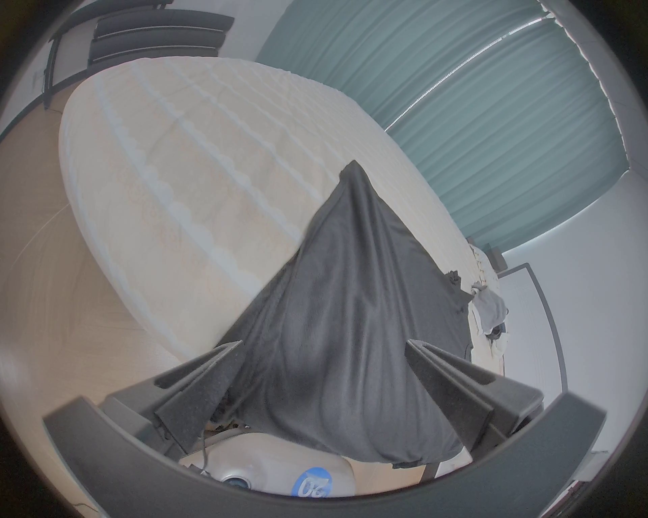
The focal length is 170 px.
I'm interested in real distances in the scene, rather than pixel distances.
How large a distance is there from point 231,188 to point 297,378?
7.41 inches

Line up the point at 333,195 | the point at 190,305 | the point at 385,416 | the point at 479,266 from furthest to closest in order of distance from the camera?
the point at 479,266 > the point at 333,195 > the point at 385,416 > the point at 190,305

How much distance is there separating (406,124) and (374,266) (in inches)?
62.11

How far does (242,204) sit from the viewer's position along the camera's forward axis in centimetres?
16.1

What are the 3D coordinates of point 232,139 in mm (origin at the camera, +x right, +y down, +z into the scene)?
(-118, -153, 182)

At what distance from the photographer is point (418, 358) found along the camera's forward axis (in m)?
0.078

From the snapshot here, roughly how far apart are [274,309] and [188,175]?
15.2 cm

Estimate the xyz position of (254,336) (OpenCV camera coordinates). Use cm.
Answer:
(-5.3, 5.9, 12.2)

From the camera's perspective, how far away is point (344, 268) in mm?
200

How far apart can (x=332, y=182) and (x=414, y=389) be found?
339mm

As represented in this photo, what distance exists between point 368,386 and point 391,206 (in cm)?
36.5

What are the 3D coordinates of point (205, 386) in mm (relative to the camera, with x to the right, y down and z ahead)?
(-49, 52, 53)

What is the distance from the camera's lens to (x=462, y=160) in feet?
3.629

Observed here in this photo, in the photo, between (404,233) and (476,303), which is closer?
(404,233)

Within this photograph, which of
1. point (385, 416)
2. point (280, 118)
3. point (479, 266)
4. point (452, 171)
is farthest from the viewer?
point (452, 171)

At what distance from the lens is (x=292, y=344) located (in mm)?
135

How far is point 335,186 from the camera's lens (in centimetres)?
27.3

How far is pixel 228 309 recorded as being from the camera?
0.121 m

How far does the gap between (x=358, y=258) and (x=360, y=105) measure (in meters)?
1.677

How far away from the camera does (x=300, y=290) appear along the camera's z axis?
0.158 meters

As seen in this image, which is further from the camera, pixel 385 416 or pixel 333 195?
pixel 333 195

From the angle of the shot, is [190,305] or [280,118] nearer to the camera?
[190,305]

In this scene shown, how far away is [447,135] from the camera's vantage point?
1046 millimetres
